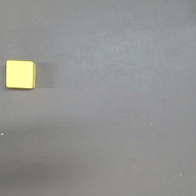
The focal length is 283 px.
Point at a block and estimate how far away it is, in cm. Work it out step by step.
Pixel: (20, 74)
Edges: (5, 74), (36, 74)
Size in pixels = 36 - 5 = 31 px
Actual size: about 5.8 cm
Depth = focal length * actual size / size in pixels = 283 * 5.8 / 31 = 52.9 cm
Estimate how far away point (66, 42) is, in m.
0.563
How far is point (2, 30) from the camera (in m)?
0.561
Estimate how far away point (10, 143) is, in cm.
59.7
